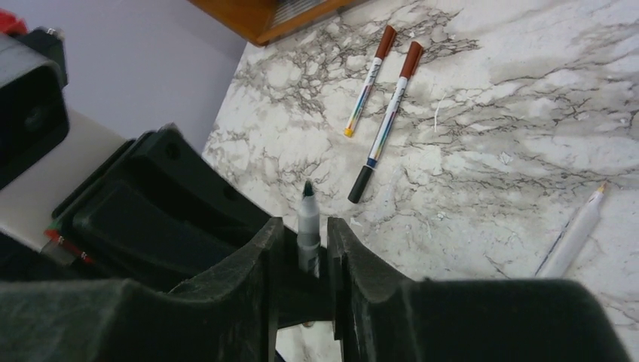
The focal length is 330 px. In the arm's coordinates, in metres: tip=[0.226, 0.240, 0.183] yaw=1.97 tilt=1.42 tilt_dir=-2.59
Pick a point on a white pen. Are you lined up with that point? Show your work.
White pen: pixel (571, 240)
Where the gripper would land if it went straight down: (465, 275)
Error right in the picture ≈ 0.075 m
Error up in the picture ≈ 0.010 m
Picture right, in the arm's axes = (cos(yaw), sin(yaw)) = (cos(1.97), sin(1.97)) = (-0.389, 0.921)
Picture up, in the arm's axes = (-sin(yaw), cos(yaw)) = (-0.921, -0.389)
Move = error right × picture right + error up × picture up = 0.075 × (-0.389, 0.921) + 0.010 × (-0.921, -0.389) = (-0.038, 0.065) m
New position = tip + move = (0.226, 0.240) + (-0.038, 0.065) = (0.188, 0.305) m
Length of the move = √((-0.038)² + 0.065²) = 0.075 m
Lined up (within 0.02 m)? 0.075 ≥ 0.02, so no
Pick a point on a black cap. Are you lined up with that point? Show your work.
Black cap: pixel (358, 188)
Where the gripper would land if it went straight down: (465, 275)
Error right in the picture ≈ -0.090 m
Error up in the picture ≈ 0.104 m
Picture right, in the arm's axes = (cos(yaw), sin(yaw)) = (cos(1.97), sin(1.97)) = (-0.389, 0.921)
Picture up, in the arm's axes = (-sin(yaw), cos(yaw)) = (-0.921, -0.389)
Move = error right × picture right + error up × picture up = -0.090 × (-0.389, 0.921) + 0.104 × (-0.921, -0.389) = (-0.061, -0.123) m
New position = tip + move = (0.226, 0.240) + (-0.061, -0.123) = (0.165, 0.117) m
Length of the move = √((-0.061)² + (-0.123)²) = 0.137 m
Lined up (within 0.02 m)? 0.137 ≥ 0.02, so no
